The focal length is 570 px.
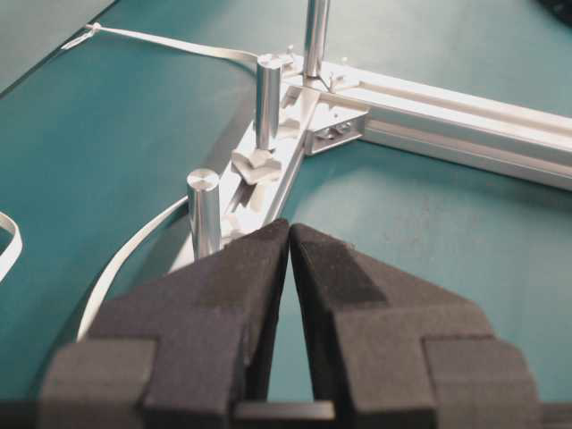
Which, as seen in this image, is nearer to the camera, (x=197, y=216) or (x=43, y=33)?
(x=197, y=216)

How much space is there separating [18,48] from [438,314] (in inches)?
15.31

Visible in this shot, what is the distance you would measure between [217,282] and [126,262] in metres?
0.18

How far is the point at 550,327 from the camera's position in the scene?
26.6 centimetres

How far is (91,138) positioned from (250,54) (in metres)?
0.13

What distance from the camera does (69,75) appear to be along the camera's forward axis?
1.237 feet

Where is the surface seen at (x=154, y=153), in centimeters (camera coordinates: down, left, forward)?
(-3.3, 7.1, 33.1)

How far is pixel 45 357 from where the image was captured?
24.1cm

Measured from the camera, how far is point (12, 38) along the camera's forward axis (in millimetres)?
403

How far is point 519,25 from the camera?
1.510 feet

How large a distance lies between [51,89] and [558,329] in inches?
12.75

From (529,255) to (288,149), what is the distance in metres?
0.14

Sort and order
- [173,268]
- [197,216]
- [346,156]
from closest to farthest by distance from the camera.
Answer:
[197,216] < [173,268] < [346,156]

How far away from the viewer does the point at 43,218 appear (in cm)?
29.3

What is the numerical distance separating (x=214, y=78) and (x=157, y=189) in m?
0.11

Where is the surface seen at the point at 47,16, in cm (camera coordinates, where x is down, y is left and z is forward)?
(-14.6, 17.1, 42.5)

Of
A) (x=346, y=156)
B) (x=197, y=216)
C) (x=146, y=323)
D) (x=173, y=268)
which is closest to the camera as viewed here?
(x=146, y=323)

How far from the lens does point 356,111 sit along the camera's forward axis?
32.9 cm

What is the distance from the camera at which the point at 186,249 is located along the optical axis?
241mm

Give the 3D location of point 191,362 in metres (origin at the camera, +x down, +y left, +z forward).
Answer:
(0.024, 0.013, 0.088)

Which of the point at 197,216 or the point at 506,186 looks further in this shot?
the point at 506,186

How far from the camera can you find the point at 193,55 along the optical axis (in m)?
0.40

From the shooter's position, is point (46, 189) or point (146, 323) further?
point (46, 189)
